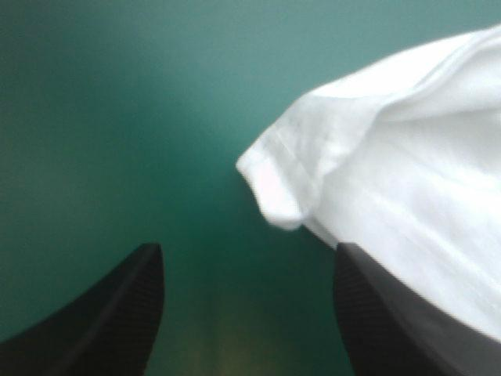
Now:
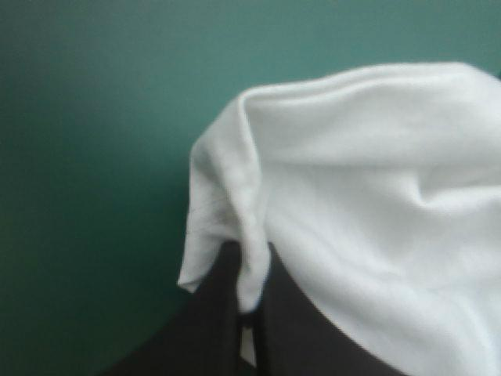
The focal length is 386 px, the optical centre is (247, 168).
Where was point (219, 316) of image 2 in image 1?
on the gripper
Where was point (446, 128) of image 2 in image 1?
out of view
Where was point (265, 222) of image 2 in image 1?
[367, 145]
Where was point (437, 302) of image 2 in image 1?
out of view
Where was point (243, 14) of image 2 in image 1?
out of view
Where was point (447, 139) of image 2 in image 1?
out of view
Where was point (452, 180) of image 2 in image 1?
out of view
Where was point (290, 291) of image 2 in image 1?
on the gripper
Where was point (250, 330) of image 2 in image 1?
on the gripper
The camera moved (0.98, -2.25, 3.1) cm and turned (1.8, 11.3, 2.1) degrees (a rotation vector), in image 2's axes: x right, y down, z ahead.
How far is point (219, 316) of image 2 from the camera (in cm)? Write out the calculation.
Same point in image 1: it moves with the camera, so can't triangulate
Depth by eye ≈ 7.7 cm
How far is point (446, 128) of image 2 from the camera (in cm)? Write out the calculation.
Same point in image 1: out of view, so can't triangulate
Depth by eye ≈ 12.6 cm
